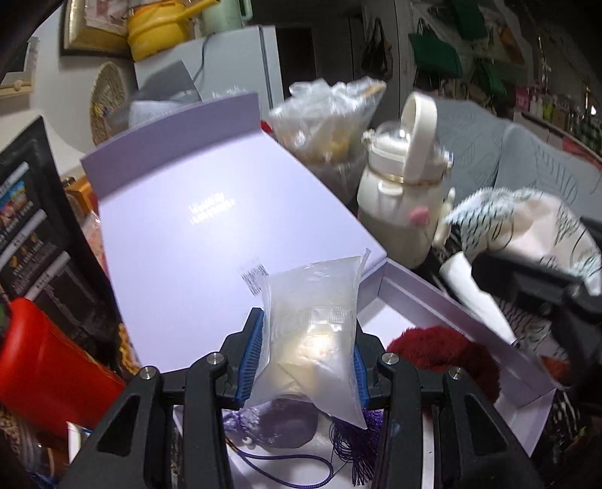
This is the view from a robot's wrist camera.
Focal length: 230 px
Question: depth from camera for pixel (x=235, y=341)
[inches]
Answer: Looks like 3.5 inches.

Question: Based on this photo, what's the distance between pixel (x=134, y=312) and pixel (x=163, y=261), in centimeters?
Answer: 4.8 centimeters or so.

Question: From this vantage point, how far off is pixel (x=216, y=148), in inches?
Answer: Maybe 9.2 inches.

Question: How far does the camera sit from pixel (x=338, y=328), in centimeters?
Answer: Approximately 8.7 centimeters.

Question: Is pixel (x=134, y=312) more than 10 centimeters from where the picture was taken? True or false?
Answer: true

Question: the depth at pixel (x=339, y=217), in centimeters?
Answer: It's 21.2 centimeters away.

